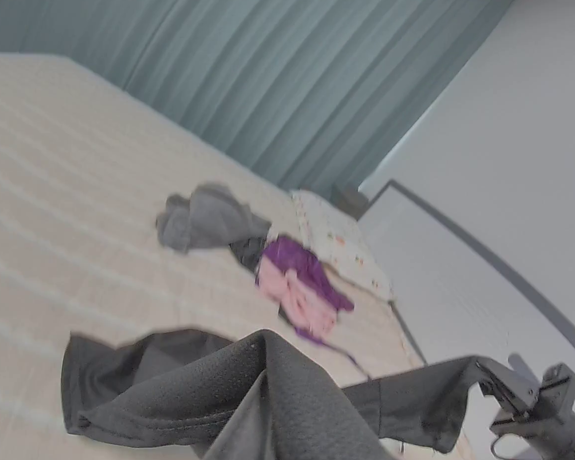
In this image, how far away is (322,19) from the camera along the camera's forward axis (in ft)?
4.259

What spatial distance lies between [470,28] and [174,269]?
2.313 metres

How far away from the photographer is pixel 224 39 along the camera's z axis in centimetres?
131.1

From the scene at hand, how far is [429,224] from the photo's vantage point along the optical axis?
1.079 m

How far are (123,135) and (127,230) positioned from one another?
1.582ft

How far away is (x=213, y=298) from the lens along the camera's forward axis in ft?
1.524

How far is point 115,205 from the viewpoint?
47.7cm

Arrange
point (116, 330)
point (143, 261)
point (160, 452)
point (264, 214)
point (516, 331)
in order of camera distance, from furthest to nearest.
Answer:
1. point (264, 214)
2. point (516, 331)
3. point (143, 261)
4. point (116, 330)
5. point (160, 452)

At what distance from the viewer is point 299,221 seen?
117.1 centimetres

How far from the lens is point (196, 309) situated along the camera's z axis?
16.47 inches

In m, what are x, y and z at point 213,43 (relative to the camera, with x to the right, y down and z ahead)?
(-0.445, -1.116, 1.316)

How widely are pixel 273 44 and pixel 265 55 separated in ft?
0.263

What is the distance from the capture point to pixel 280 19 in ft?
4.209

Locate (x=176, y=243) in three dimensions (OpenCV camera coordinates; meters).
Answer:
(-0.217, 0.024, 0.479)

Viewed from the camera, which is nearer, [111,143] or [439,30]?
[111,143]

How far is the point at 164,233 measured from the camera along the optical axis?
0.481 m

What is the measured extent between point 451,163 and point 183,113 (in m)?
1.581

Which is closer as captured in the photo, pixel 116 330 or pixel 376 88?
pixel 116 330

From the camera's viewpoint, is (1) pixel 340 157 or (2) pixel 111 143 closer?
(2) pixel 111 143

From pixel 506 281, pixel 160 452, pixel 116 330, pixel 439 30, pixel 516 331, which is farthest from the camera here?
pixel 439 30

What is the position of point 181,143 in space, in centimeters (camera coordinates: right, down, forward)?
(-45.4, -37.3, 103.4)

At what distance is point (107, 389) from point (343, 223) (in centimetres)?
120.2

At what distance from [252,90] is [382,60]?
864mm
